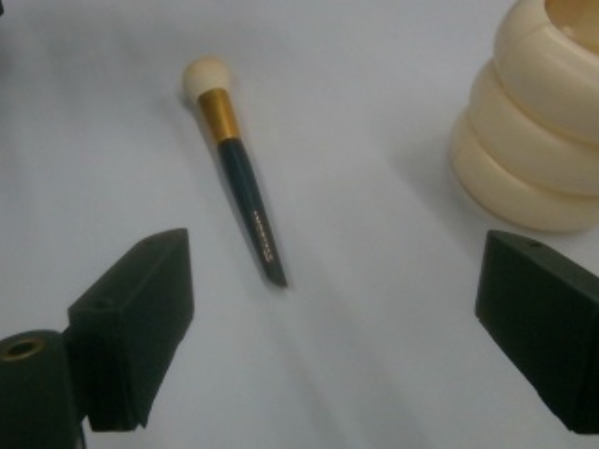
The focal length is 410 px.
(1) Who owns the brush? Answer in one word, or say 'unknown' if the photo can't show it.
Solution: Unknown
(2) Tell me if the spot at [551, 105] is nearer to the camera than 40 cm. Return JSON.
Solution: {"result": true}
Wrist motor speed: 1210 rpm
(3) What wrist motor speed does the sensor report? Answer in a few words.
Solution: 1210 rpm
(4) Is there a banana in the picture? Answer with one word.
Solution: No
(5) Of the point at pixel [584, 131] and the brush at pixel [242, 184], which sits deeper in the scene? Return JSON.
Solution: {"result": "brush"}
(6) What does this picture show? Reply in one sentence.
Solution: A brush with a dark handle, a gold band and a cream tip lies on a pale surface between two dark gripper fingers, with a cream-coloured ringed object at the upper right.
